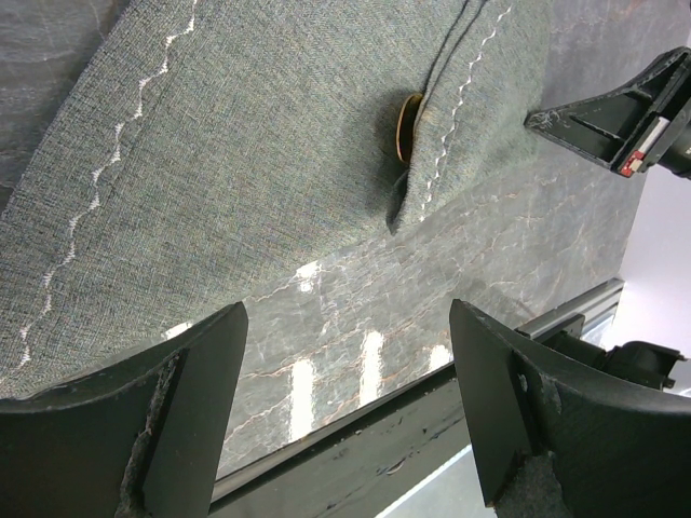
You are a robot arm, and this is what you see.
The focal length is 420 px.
Next: depth of pixel 585,183 minus depth of pixel 420,357.
approximately 14.6cm

Next: depth of pixel 644,87 minus depth of pixel 230,19.
approximately 14.6cm

Next: depth of pixel 446,187 minus depth of pixel 243,24.
approximately 11.2cm

Give me the range from the camera to pixel 221,174.
approximately 20.9cm

